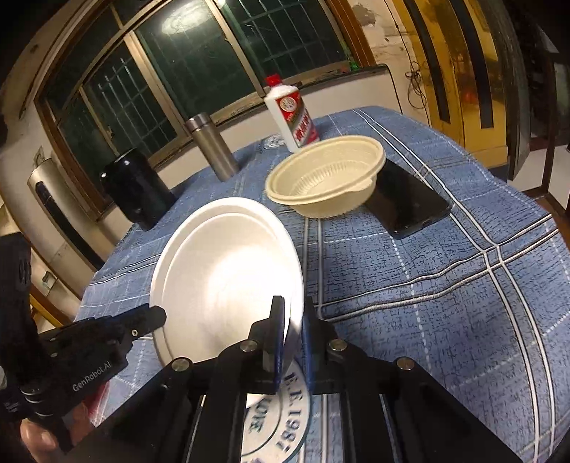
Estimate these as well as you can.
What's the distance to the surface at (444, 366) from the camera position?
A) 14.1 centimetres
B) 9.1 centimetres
B)
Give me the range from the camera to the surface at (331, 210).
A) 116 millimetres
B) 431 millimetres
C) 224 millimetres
C)
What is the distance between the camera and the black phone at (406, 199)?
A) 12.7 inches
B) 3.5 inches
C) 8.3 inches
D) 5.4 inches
C)
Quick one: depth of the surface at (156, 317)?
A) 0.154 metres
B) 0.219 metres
A)
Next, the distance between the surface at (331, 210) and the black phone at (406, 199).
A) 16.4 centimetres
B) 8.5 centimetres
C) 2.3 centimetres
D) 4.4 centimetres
B)
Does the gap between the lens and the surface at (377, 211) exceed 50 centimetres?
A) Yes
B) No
B)
